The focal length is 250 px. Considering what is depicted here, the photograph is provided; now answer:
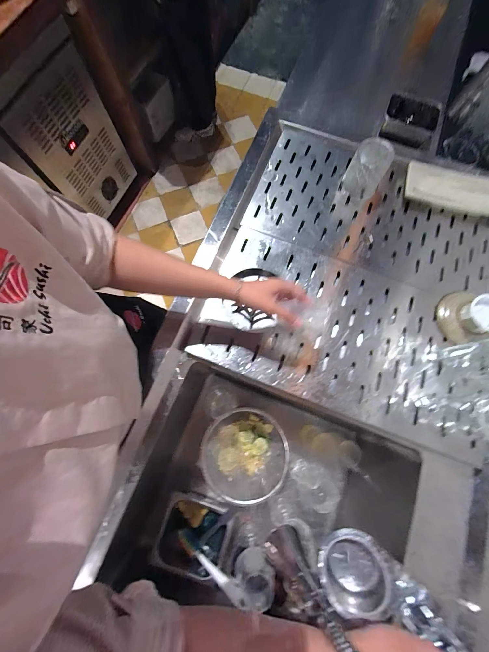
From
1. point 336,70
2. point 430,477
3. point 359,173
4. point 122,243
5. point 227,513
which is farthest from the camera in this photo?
point 336,70

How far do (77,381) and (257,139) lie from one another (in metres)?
0.709

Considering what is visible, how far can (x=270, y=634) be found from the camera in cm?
29.4

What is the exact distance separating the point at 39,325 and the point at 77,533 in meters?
0.180

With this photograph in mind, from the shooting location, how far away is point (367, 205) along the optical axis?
611 mm

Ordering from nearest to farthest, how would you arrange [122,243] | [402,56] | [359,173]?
[122,243], [359,173], [402,56]

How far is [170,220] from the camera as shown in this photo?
1506 mm

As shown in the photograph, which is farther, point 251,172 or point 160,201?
point 160,201

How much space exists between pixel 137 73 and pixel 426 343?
177.4 centimetres

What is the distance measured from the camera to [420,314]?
540mm

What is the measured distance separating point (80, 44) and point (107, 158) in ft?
1.440

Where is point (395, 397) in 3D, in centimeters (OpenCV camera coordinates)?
(30.1, 14.3, 49.8)

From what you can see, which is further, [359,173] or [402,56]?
[402,56]

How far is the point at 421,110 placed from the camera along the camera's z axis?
0.644 metres

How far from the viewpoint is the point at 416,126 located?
2.146 ft

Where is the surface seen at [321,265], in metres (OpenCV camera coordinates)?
(0.175, -0.138, 0.566)

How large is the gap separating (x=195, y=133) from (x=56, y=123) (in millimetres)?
957

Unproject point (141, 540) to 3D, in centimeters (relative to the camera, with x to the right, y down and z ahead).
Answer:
(-26.8, 55.9, 65.2)

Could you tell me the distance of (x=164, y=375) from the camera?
50.2cm

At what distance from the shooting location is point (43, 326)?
7.40 inches

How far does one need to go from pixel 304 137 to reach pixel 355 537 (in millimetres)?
917

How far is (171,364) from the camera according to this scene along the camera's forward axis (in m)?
0.512

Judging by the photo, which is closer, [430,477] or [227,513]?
[430,477]
